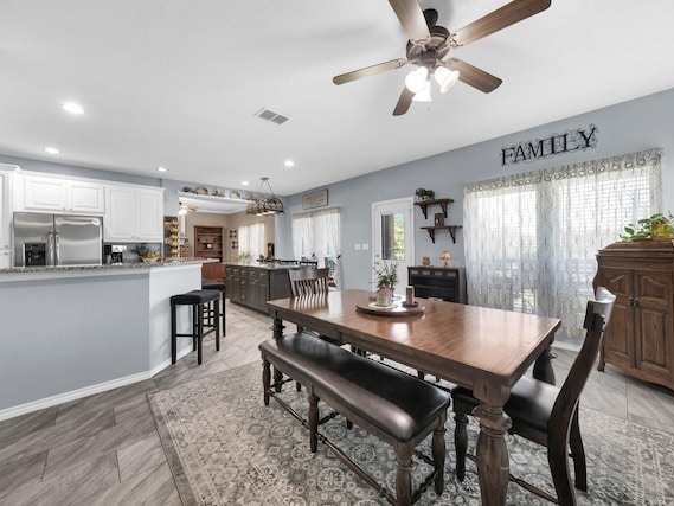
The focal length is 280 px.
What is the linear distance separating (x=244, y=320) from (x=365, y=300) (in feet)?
10.7

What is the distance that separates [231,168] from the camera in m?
5.13

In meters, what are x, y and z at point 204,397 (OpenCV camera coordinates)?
(-1.10, 1.20, 2.36)

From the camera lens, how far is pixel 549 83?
2.54 metres

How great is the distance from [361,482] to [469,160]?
4.08m

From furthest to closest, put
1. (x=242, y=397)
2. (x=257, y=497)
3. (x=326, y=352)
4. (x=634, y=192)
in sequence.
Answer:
(x=634, y=192), (x=242, y=397), (x=326, y=352), (x=257, y=497)

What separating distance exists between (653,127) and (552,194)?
97cm

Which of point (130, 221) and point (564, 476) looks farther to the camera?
point (130, 221)

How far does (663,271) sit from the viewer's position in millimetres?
2207

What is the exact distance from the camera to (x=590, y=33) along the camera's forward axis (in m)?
1.94

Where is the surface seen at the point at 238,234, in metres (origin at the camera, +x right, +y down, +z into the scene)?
(-3.38, -0.66, 9.74)

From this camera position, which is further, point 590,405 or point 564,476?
point 590,405

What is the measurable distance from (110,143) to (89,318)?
8.81 feet

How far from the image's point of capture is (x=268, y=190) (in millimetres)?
6894

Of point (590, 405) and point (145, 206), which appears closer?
point (590, 405)

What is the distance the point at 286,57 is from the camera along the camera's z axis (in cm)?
218

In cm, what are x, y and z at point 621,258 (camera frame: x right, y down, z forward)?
(256, 5, 250)

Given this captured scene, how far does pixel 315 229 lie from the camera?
266 inches

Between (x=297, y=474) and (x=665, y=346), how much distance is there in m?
2.94

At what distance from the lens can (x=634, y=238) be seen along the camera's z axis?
8.10 ft

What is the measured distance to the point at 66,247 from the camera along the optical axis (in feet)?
14.3

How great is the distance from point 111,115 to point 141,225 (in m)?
2.56

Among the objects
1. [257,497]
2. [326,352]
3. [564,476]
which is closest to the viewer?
[564,476]
